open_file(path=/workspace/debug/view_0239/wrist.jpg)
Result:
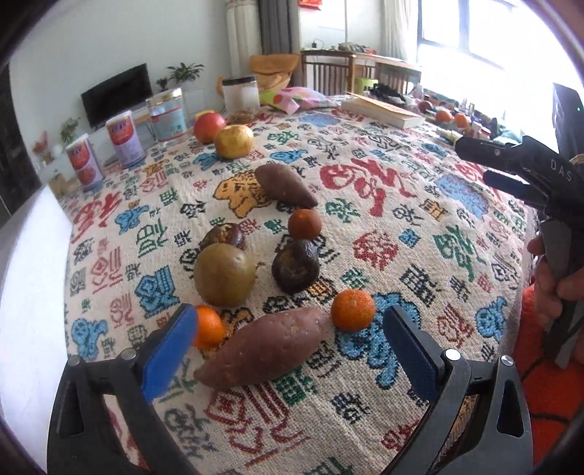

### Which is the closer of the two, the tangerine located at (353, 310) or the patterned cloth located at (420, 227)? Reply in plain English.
Between the tangerine located at (353, 310) and the patterned cloth located at (420, 227), the one that comes first in depth is the tangerine.

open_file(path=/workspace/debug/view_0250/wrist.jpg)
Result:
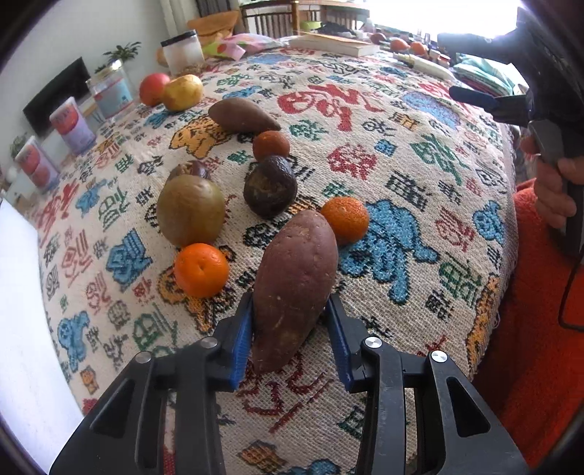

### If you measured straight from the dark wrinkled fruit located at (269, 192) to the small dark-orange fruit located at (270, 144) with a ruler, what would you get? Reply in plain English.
distance from the dark wrinkled fruit located at (269, 192) to the small dark-orange fruit located at (270, 144) is roughly 5.4 cm

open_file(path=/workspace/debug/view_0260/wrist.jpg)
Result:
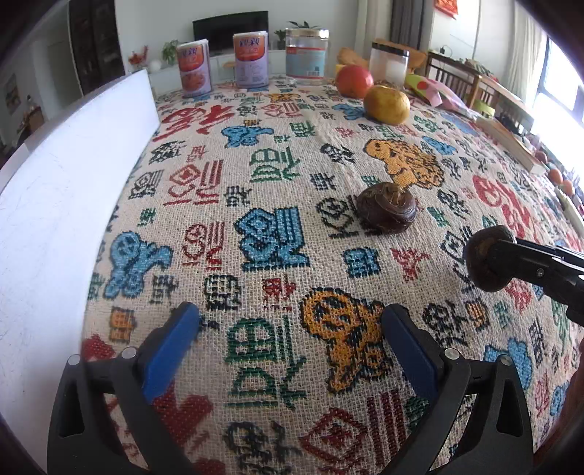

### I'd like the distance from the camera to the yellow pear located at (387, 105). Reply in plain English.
Looking through the camera, the yellow pear located at (387, 105) is about 23.7 cm away.

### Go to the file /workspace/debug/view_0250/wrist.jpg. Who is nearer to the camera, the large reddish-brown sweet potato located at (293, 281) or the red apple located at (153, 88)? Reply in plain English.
Between the large reddish-brown sweet potato located at (293, 281) and the red apple located at (153, 88), the lens is nearest to the large reddish-brown sweet potato.

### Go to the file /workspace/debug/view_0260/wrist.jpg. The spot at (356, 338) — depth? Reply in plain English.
The distance between the camera and the spot at (356, 338) comes out to 10.6 cm.

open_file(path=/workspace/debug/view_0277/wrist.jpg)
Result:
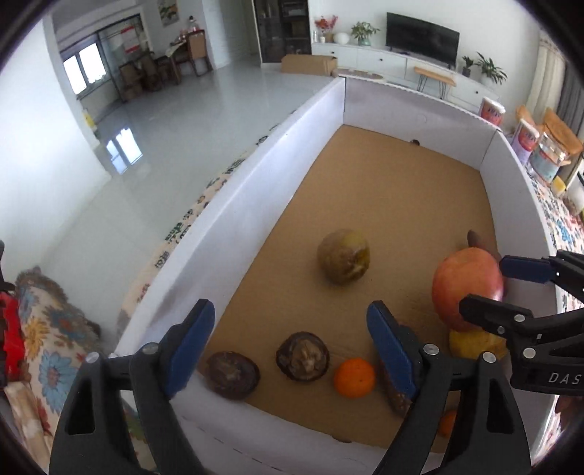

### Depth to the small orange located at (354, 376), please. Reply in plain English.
The camera sees the small orange located at (354, 376) at a depth of 13.9 cm.

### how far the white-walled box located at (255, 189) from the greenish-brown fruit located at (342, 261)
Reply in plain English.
A straight line from the white-walled box located at (255, 189) to the greenish-brown fruit located at (342, 261) would be 9.2 cm long.

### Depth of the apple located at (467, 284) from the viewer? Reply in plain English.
The apple located at (467, 284) is at a depth of 11.4 cm.

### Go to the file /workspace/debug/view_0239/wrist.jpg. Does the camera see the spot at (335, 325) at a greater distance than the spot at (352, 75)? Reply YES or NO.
NO.

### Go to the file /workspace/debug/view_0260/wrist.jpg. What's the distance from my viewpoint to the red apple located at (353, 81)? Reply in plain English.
The distance between the camera and the red apple located at (353, 81) comes out to 29.5 cm.

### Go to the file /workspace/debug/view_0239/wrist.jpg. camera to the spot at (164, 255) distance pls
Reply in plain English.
The distance between the camera and the spot at (164, 255) comes out to 21.6 cm.

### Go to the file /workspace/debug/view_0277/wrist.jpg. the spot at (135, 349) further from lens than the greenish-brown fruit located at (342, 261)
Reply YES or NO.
NO.

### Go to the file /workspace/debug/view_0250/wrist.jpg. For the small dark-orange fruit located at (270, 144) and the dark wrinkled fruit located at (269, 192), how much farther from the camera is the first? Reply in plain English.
Depth-wise, the small dark-orange fruit located at (270, 144) exceeds the dark wrinkled fruit located at (269, 192) by 2.7 cm.

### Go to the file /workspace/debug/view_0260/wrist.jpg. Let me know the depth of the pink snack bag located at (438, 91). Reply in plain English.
The range from the camera to the pink snack bag located at (438, 91) is 33.8 cm.

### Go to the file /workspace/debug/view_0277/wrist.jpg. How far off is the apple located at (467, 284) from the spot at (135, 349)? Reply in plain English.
The 3D distance between the spot at (135, 349) and the apple located at (467, 284) comes to 20.6 cm.

